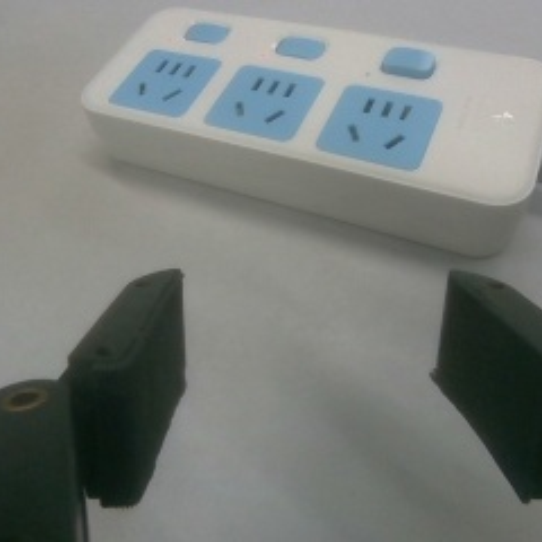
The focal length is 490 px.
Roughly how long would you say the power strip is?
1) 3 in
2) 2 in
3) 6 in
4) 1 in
3) 6 in
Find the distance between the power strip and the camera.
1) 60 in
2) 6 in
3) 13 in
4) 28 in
2) 6 in
